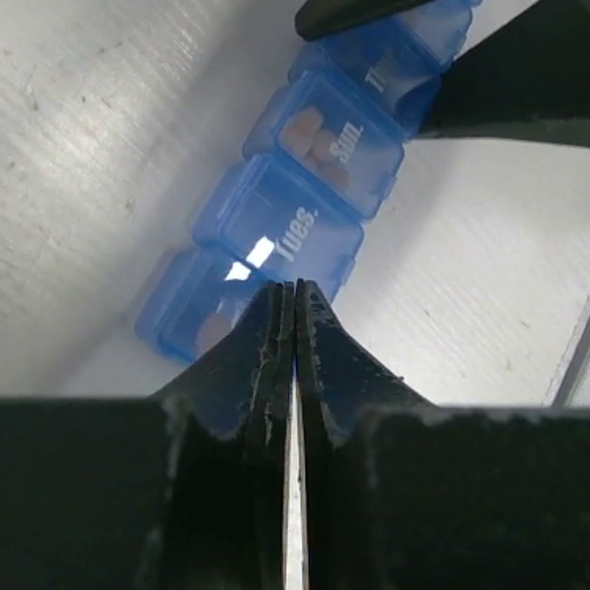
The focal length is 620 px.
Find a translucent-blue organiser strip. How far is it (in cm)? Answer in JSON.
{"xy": [287, 211], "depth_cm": 16.0}
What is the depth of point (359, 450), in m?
0.035
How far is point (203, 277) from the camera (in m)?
0.152
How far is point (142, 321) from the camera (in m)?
0.157
